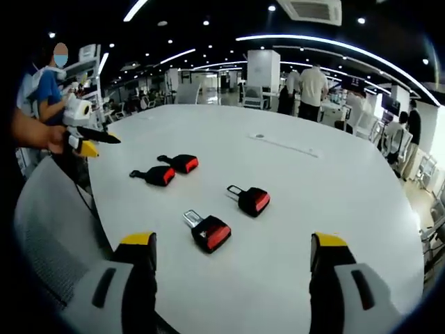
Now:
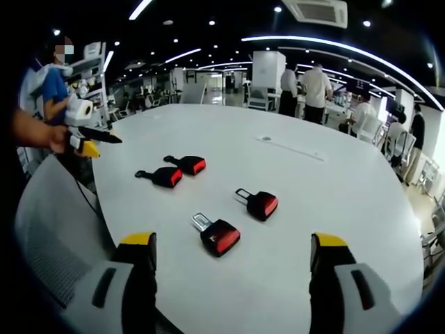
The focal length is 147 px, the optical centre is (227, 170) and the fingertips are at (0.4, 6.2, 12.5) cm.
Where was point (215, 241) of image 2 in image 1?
[205, 237]
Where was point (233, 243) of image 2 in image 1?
[224, 239]
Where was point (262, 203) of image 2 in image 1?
[253, 199]
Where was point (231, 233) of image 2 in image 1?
[222, 229]
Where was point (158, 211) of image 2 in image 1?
[152, 209]
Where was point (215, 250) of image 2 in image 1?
[206, 247]
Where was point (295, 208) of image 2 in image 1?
[288, 204]
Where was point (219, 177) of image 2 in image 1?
[212, 174]
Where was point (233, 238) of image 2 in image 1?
[224, 234]
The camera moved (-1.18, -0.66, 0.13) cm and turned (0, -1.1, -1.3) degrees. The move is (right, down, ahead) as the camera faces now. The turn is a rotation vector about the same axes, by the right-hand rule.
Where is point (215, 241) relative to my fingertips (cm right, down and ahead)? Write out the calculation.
Same point in image 1: (205, 237)
Lens distortion: small
Without the rotation = (205, 237) rotated by (0, 1.1, 1.3) degrees = (206, 236)
Shift in x = 206 - 215 = -9 px, too small to triangulate
Depth by eye ≈ 19.7 cm
Right of the camera ≈ -1.8 cm
Down from the camera ≈ 10.5 cm
From the fingertips = (right, down, depth) - fingertips = (-1.8, 10.5, 19.7) - (0.4, 6.2, 12.5) = (-2.2, 4.3, 7.2) cm
Between the fingers? no
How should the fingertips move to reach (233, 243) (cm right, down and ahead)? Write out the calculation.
Same point in image 1: (224, 239)
Lens distortion: small
Without the rotation = (224, 239) rotated by (0, 1.1, 1.3) degrees = (225, 239)
Shift in x = 225 - 233 = -8 px, too small to triangulate
Depth by eye ≈ 20.9 cm
Right of the camera ≈ 1.0 cm
Down from the camera ≈ 11.5 cm
From the fingertips = (right, down, depth) - fingertips = (1.0, 11.5, 20.9) - (0.4, 6.2, 12.5) = (0.6, 5.3, 8.4) cm
Between the fingers? no
